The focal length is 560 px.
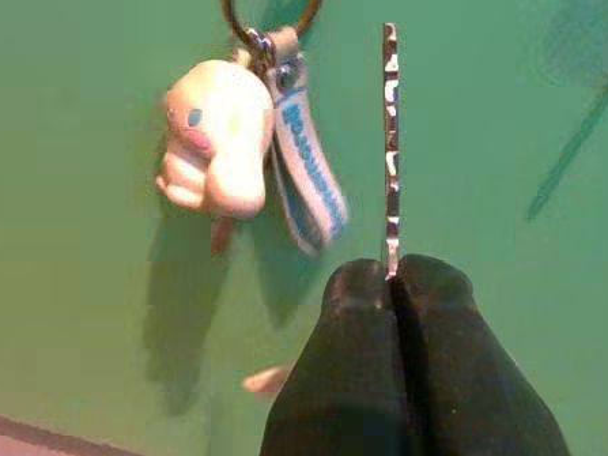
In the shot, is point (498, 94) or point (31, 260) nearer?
point (498, 94)

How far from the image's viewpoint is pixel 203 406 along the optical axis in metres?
0.27

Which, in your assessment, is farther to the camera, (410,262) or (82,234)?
(82,234)

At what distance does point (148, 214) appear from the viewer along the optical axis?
0.628 ft

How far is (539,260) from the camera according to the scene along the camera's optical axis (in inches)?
7.34

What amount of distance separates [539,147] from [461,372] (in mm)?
121

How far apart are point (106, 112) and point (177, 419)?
17.8cm

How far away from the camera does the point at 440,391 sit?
0.06 m

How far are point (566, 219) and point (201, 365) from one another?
0.534 feet

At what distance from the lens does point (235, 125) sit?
11.9 cm

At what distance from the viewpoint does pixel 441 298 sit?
0.08 metres

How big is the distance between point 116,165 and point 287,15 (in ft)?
0.24

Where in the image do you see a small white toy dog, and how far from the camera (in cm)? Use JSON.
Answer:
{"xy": [216, 136], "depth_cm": 11.8}

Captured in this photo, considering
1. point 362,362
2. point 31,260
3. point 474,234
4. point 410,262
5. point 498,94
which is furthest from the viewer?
point 31,260

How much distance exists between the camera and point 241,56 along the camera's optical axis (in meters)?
0.14

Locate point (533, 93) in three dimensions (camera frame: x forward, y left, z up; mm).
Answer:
(156, -67, 39)

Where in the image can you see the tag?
[391,144]

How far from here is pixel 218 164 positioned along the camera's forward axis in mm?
116

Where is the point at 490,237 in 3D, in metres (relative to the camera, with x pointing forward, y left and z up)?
(0.183, -0.063, -0.003)
